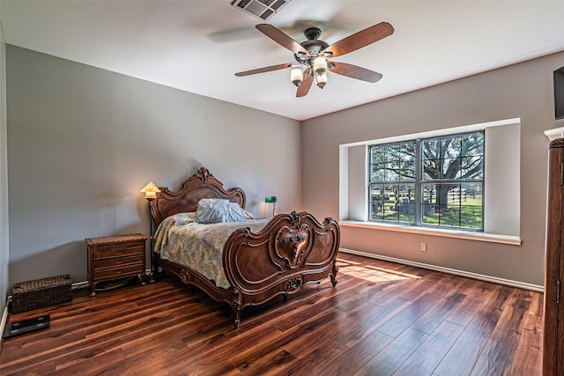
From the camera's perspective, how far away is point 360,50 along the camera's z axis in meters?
2.92

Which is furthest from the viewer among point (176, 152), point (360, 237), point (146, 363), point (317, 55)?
point (360, 237)

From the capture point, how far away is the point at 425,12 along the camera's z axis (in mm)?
2295

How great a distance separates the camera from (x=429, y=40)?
8.89ft

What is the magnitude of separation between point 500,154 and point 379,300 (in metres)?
2.69

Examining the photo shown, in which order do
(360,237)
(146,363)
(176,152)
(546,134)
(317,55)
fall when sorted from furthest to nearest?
(360,237) → (176,152) → (546,134) → (317,55) → (146,363)

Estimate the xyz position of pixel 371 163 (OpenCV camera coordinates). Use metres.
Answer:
(1.76, -0.49, 5.23)

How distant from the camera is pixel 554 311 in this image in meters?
0.97

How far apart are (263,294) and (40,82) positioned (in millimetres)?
3470

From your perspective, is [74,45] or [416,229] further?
[416,229]

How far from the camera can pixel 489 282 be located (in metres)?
3.51

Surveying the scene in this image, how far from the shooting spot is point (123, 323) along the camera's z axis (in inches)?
97.3

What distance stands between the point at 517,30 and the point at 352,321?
323 cm

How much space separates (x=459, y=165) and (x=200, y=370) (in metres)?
4.32

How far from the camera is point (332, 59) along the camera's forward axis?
316cm

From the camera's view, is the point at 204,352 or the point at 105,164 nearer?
the point at 204,352

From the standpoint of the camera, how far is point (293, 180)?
583 cm

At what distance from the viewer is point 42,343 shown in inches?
85.0

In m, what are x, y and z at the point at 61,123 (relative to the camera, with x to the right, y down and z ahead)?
(-2.64, -0.77, 3.18)

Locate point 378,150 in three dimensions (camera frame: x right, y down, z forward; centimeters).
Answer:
(186, -73, 511)

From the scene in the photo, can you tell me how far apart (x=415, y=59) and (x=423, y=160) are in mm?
1923

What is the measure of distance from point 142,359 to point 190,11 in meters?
2.81

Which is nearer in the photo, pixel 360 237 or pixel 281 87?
pixel 281 87
